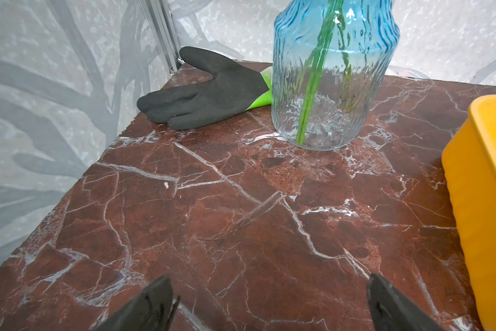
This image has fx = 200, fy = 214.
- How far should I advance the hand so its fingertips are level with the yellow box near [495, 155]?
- About 8.1 centimeters.
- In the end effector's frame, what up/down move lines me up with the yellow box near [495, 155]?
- It's 3.0 centimeters up in the gripper's frame.
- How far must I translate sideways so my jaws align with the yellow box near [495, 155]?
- 17.9 centimeters to the right, roughly.
